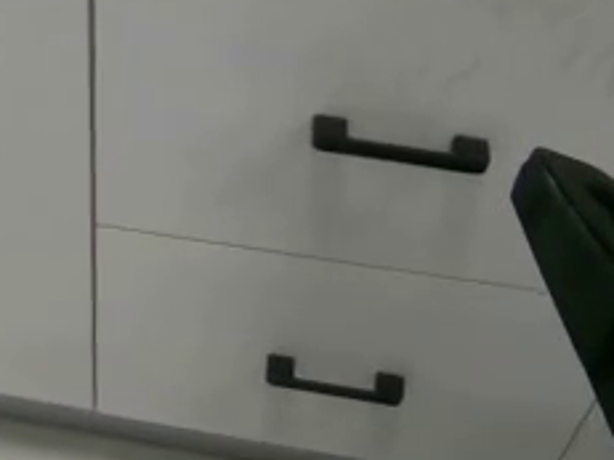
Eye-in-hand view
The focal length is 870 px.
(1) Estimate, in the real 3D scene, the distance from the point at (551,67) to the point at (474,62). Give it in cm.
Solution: ~3.9cm
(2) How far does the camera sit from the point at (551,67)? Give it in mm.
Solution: ~500mm
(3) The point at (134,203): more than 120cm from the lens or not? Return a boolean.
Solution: false
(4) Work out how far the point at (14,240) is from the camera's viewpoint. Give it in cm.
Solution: ~58.2cm
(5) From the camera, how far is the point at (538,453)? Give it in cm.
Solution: ~69.6cm
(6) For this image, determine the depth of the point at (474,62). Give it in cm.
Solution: ~49.8cm
